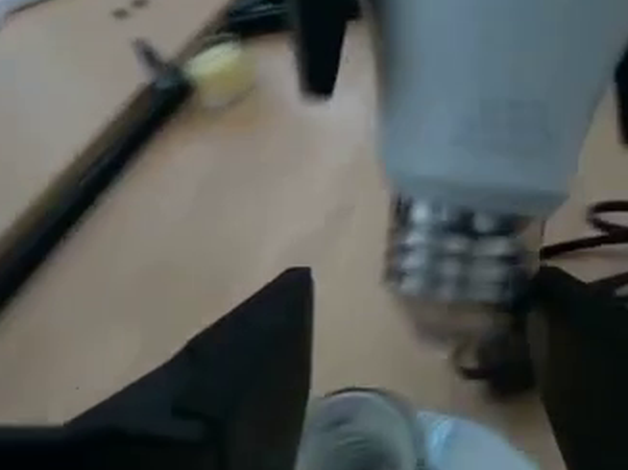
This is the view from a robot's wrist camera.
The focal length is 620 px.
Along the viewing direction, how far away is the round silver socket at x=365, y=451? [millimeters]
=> about 186 mm
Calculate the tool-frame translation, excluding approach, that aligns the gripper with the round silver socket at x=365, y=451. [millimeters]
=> 8 mm to the left, then 83 mm down
